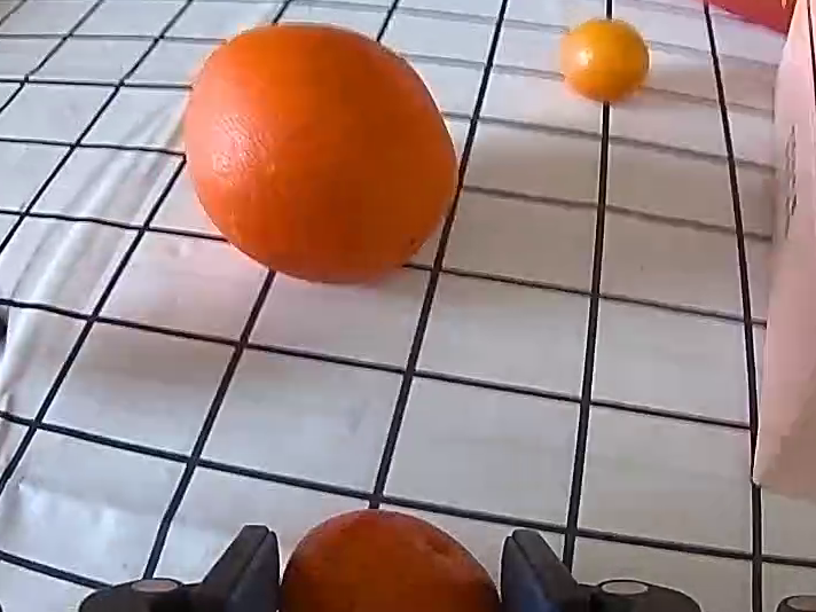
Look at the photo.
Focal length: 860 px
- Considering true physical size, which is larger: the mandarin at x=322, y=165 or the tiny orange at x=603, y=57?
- The mandarin
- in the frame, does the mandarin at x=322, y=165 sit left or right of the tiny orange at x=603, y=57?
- Left
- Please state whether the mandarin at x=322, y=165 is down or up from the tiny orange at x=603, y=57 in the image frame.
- Down
